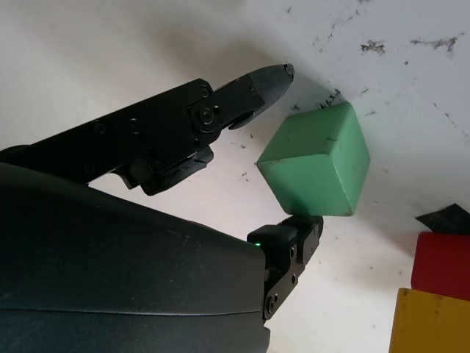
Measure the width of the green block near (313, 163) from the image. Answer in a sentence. I'd put it at 69 mm.
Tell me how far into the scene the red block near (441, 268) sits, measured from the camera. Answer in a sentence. The depth is 185 mm.
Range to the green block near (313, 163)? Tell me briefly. 153 mm, roughly.
